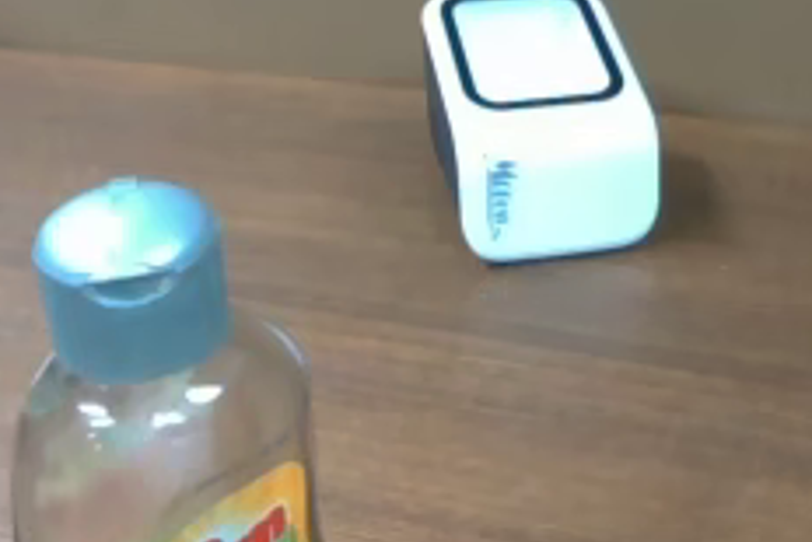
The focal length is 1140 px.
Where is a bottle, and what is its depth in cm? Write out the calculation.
Location: (166, 491)
Endpoints: (14, 499), (309, 466)
Span in pixels = √((309 − 14)² + (499 − 466)²) = 297 px
Real span ≈ 5.3 cm
Distance = focal length × real span ÷ span in pixels = 1140 × 5.3 ÷ 297 = 20.3 cm
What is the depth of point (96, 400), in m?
0.197
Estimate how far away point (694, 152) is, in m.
0.597
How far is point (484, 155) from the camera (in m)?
0.479
